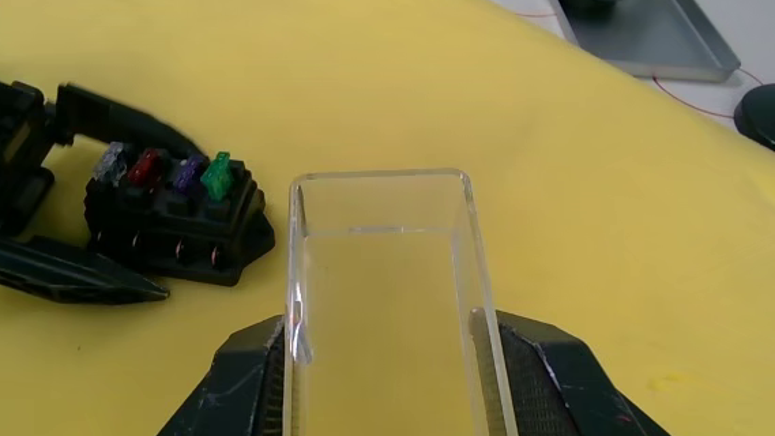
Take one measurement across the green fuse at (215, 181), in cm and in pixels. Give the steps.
True size ≈ 1.5 cm
Edges: (208, 194), (229, 162)
Apparent size = √((229 - 208)² + (194 - 162)²) = 38 px
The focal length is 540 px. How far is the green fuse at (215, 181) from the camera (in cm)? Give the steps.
Depth = focal length · true size / apparent size = 540 · 1.5 / 38 = 21.3 cm
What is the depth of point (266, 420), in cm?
6.8
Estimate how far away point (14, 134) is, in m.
0.202
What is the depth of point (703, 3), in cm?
43.2
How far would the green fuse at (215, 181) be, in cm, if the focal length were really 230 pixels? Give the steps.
Depth = focal length · true size / apparent size = 230 · 1.5 / 38 = 9.1 cm
